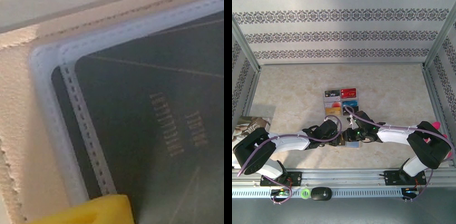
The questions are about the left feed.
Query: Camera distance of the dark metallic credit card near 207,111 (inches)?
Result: Looks like 4.2 in.
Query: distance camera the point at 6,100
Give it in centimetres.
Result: It's 10.3 cm away.
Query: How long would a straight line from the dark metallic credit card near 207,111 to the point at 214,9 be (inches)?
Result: Estimated: 1.0 in.
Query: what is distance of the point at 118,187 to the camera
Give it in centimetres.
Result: I'd estimate 10.5 cm.
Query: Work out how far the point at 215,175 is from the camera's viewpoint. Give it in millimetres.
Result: 106 mm.
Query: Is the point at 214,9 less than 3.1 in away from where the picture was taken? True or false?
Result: false
